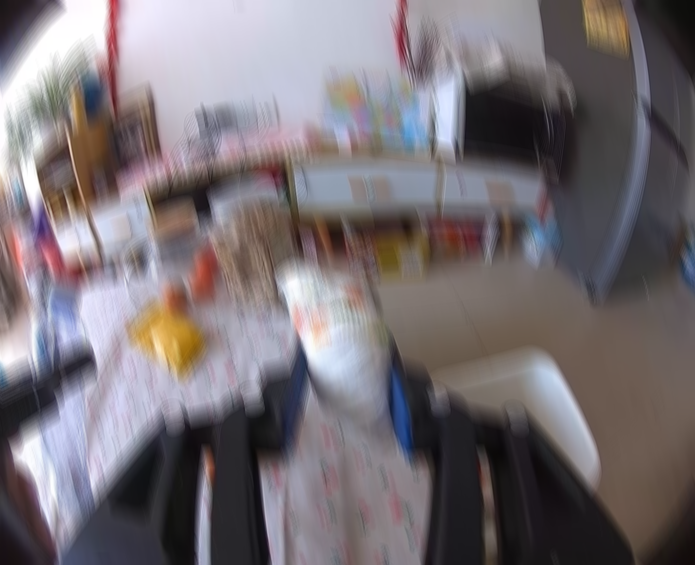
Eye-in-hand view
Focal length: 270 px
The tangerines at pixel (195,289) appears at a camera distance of 35.3 cm.
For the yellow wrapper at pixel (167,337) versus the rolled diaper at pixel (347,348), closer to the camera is the rolled diaper.
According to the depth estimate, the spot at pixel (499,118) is 63.9 cm from the camera.
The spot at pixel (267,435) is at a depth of 6.4 cm.
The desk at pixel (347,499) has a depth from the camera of 16.6 cm.
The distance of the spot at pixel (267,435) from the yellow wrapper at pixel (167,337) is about 30.2 cm.
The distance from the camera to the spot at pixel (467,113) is 63.5 cm.
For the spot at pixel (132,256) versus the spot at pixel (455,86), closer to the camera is the spot at pixel (132,256).
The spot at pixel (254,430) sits 6.5 cm from the camera.
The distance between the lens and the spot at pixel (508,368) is 31.5 cm.
